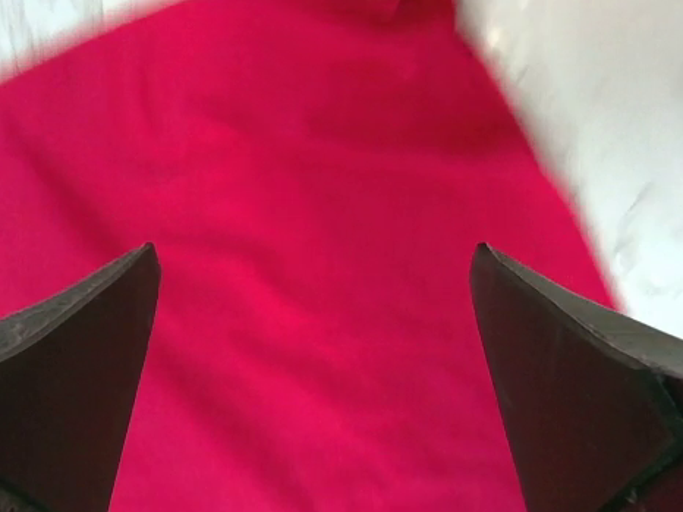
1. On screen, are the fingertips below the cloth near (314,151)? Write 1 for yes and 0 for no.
1
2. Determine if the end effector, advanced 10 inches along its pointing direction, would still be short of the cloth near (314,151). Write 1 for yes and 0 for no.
0
